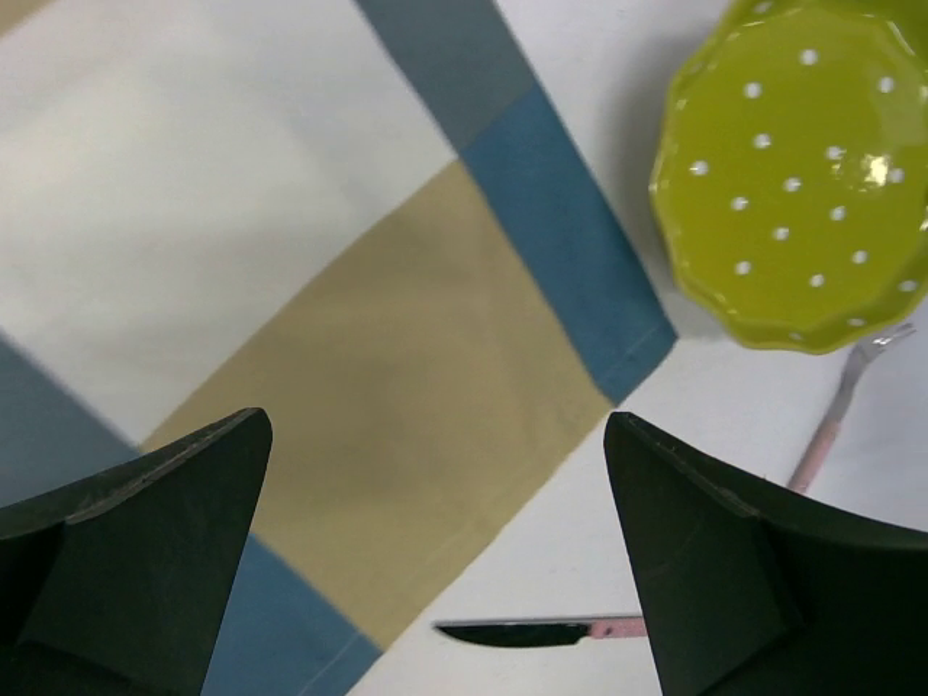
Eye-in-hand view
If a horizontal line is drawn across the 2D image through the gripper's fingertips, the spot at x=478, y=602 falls below it.
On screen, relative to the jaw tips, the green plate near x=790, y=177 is higher.
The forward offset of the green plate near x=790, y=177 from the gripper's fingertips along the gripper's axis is 18.1 cm.
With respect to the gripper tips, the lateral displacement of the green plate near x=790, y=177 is 18.1 cm right.
